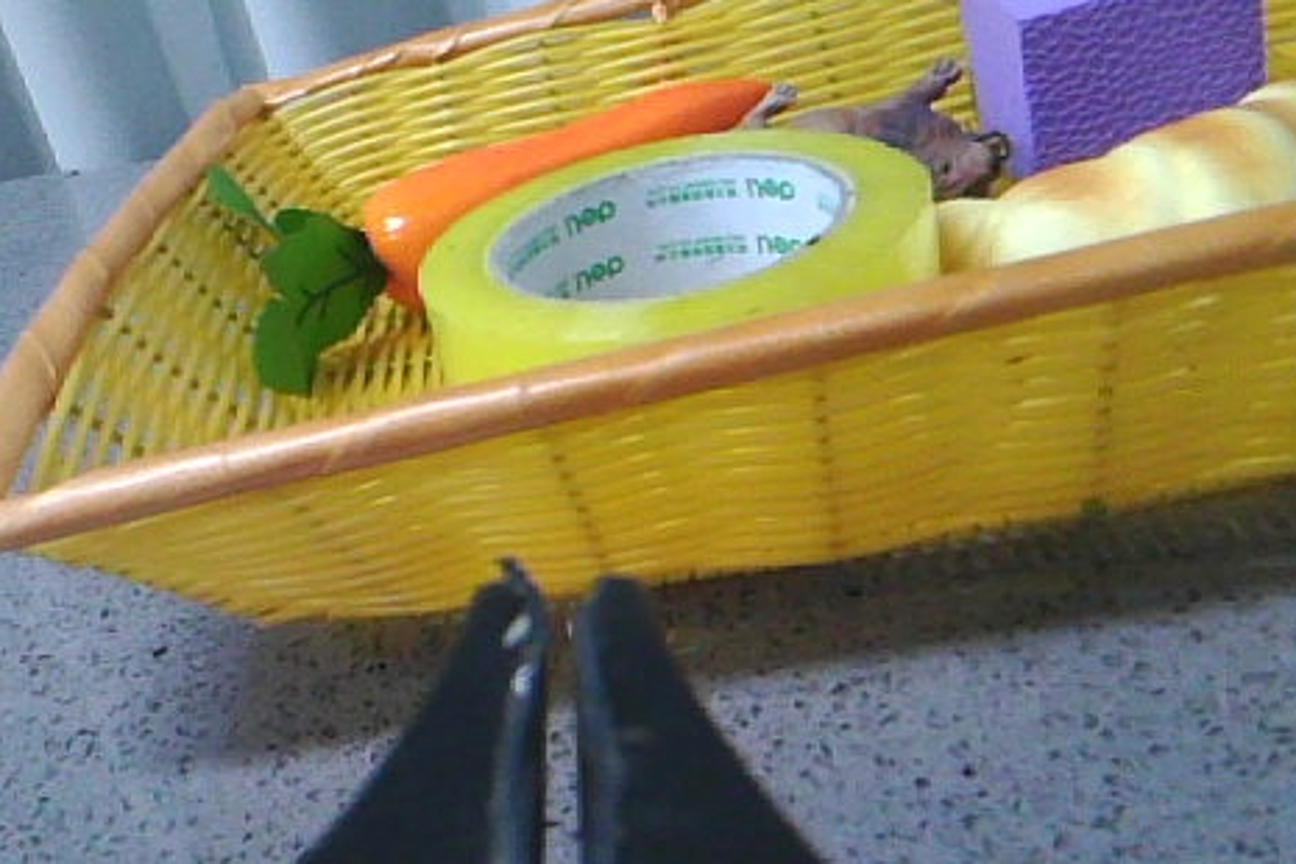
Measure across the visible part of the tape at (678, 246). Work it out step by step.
Physical span ≈ 10.9 cm
Edges: (423, 294), (926, 183)
Span in pixels = sqrt((926 - 423)^2 + (294 - 183)^2) = 515 px
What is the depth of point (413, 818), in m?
0.078
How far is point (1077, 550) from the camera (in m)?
0.256
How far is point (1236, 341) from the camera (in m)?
0.213
